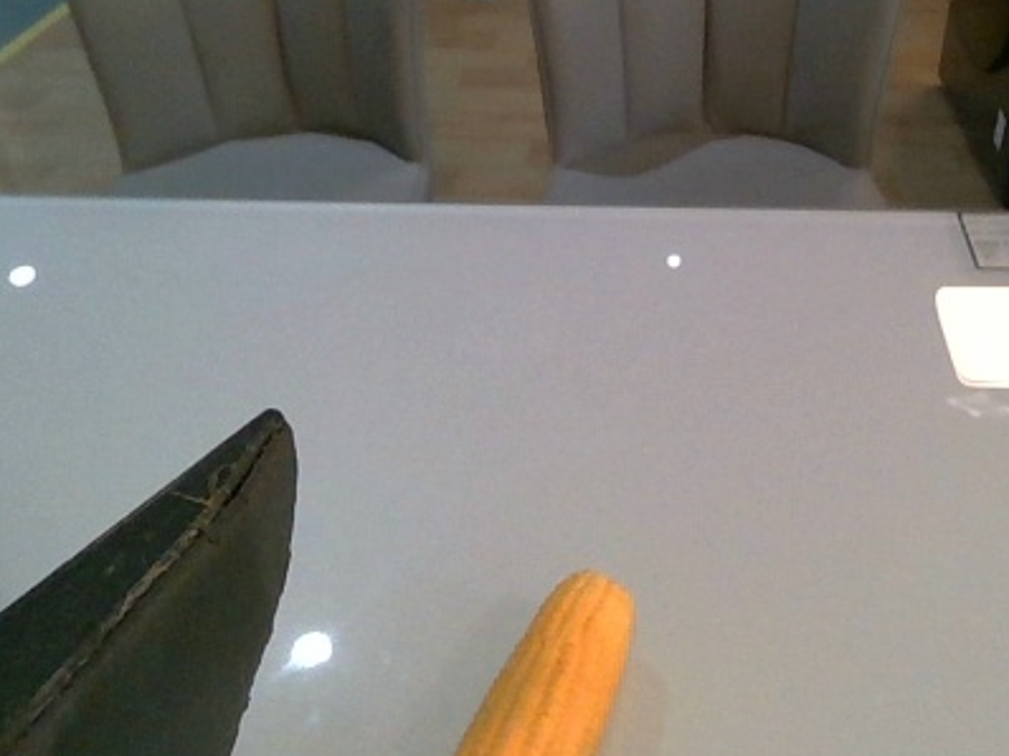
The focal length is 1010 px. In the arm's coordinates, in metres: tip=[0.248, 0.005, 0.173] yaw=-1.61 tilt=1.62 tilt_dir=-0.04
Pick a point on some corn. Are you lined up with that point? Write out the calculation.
Corn: at (536, 703)
Spot straight below the gripper: below the image
Offset right in the image: about -0.052 m
Offset up in the image: about 0.181 m
Image right, in the arm's axes = (cos(yaw), sin(yaw)) = (cos(-1.61), sin(-1.61)) = (-0.039, -0.999)
Image up, in the arm's axes = (-sin(yaw), cos(yaw)) = (0.999, -0.039)
Move = offset right * image right + offset up * image up = -0.052 * (-0.039, -0.999) + 0.181 * (0.999, -0.039) = (0.183, 0.045) m
Target = tip + move = (0.248, 0.005) + (0.183, 0.045) = (0.431, 0.050) m
Length of the move = sqrt(0.183^2 + 0.045^2) = 0.188 m
Lined up (within 0.02 m)? 0.188 >= 0.02, so no
